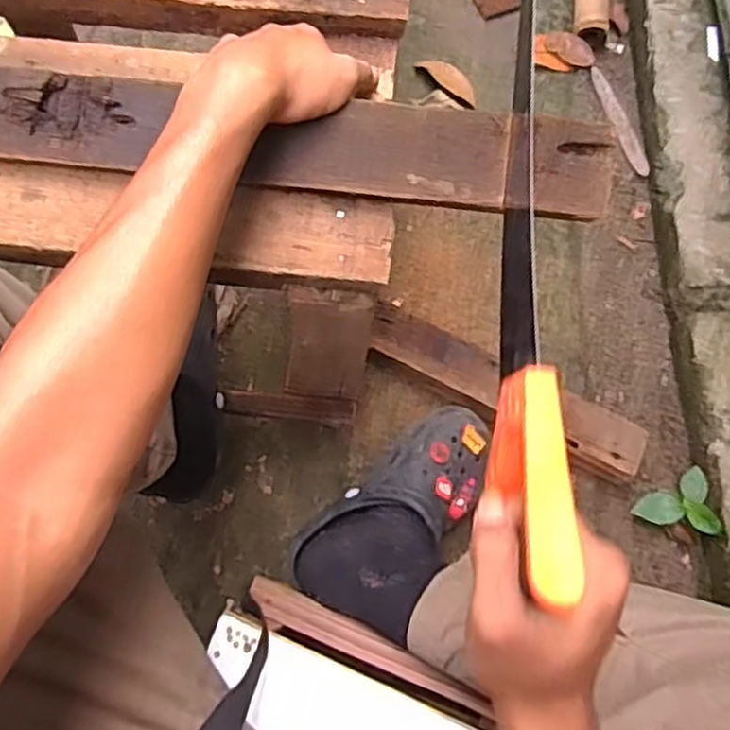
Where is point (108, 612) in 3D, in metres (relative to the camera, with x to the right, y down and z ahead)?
(-0.146, 0.130, 0.426)

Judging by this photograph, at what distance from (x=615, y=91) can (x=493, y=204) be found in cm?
71.2

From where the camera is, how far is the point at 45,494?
29.2 cm

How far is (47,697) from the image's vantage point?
39.4 centimetres

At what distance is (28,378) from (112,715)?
0.216 meters

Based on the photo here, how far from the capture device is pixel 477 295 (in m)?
0.912

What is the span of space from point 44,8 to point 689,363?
773 mm

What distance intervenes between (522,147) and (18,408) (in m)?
0.315

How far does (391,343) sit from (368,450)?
123 mm

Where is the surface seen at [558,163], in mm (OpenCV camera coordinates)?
(118, -129, 433)

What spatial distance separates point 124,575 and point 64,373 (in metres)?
0.178

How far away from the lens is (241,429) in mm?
838

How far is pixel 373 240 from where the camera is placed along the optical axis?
44.7 cm

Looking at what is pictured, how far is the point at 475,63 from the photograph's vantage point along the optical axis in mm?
998

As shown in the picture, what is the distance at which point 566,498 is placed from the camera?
0.343 m

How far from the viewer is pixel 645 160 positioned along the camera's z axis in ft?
3.199

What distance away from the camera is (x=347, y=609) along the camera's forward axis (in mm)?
709

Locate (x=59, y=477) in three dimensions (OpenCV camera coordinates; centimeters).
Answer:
(-12.5, 4.1, 29.5)
